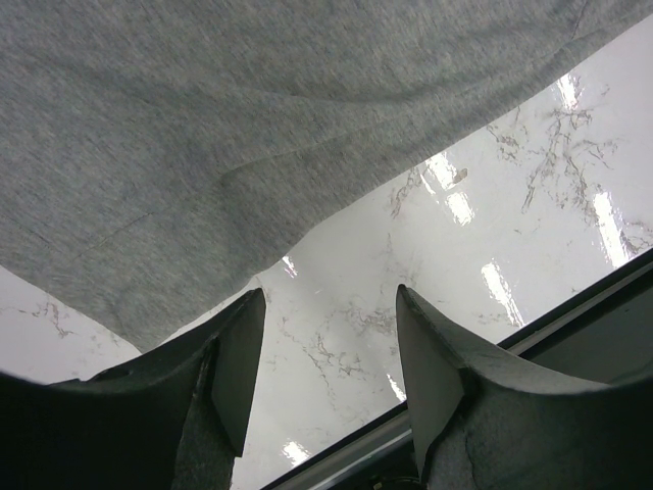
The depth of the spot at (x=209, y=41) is 0.197m.
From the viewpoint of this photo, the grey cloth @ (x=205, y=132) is 0.212m away.
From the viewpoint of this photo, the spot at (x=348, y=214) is 0.244m away.
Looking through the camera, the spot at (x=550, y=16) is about 0.222m away.
